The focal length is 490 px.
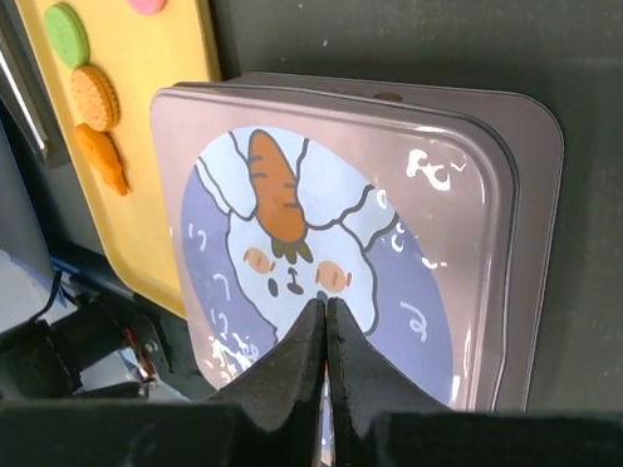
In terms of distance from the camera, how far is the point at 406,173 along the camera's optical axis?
0.501ft

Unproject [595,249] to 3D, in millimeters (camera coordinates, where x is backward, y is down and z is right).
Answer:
(-180, 6, 108)

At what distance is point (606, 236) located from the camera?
0.576ft

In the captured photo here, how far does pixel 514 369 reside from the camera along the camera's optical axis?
18.7cm

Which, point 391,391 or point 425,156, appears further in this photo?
point 425,156

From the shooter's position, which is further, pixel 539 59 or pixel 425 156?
pixel 539 59

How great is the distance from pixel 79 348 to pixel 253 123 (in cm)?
42.9

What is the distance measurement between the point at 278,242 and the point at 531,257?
0.10 meters

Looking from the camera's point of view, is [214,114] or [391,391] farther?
[214,114]

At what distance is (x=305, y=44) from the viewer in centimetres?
23.3

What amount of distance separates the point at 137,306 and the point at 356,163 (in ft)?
1.36

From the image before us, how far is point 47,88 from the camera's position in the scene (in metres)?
0.41

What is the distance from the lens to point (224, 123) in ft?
0.68

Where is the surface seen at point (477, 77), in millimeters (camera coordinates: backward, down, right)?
(-184, -59, 63)

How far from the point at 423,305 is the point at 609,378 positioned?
0.320 ft

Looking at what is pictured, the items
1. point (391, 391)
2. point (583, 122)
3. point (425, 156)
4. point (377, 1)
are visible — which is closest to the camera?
point (391, 391)

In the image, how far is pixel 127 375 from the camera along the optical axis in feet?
2.08

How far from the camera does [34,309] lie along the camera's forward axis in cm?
82.0

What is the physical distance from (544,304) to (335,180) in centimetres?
10.7

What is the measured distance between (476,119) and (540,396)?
150 millimetres

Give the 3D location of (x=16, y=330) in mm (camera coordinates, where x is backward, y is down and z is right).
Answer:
(-496, 96, -290)

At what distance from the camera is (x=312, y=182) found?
0.608 ft

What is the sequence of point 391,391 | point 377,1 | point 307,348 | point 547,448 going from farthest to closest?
point 377,1
point 307,348
point 391,391
point 547,448
